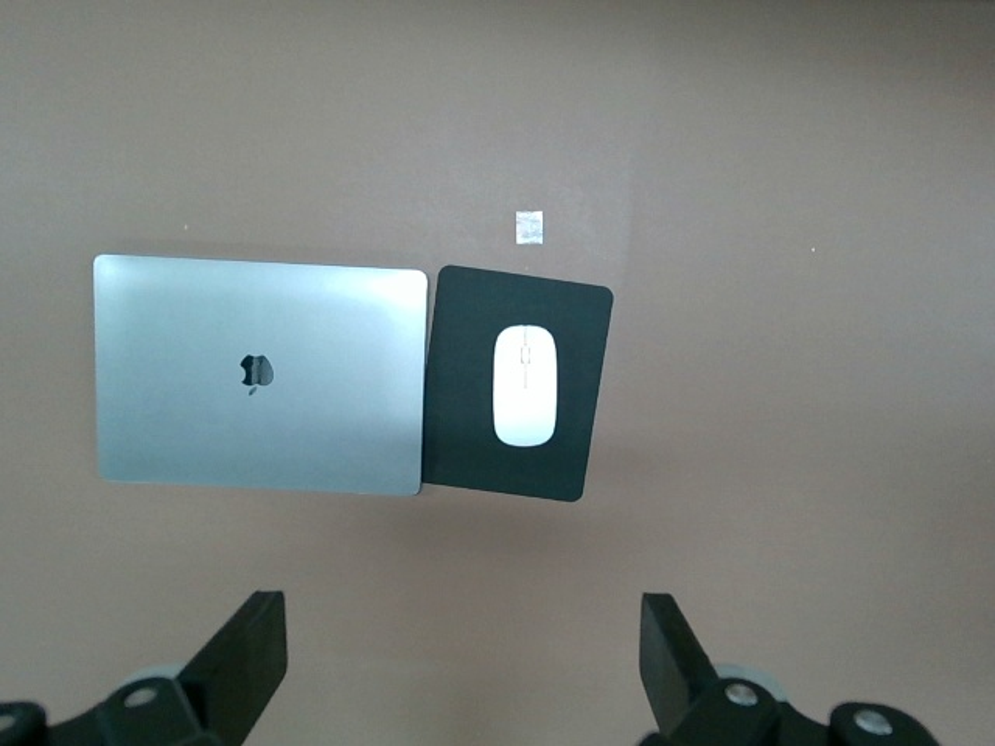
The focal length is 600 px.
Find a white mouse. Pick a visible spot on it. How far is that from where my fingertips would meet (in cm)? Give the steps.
Where the fingertips would meet: at (464, 607), depth ≈ 16.4 cm
White mouse: at (523, 348), depth ≈ 56.1 cm
Ahead = object depth - fingertip depth = 56.1 - 16.4 = 39.7 cm
Right of the fingertips ≈ 3.0 cm
Down from the fingertips ≈ -9.1 cm
Total distance = sqrt(ahead^2 + right^2 + down^2) = sqrt(39.7^2 + 3.0^2 + (-9.1)^2) = 40.8 cm
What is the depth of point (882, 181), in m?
0.545
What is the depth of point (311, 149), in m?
0.537
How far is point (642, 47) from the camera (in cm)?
52.8
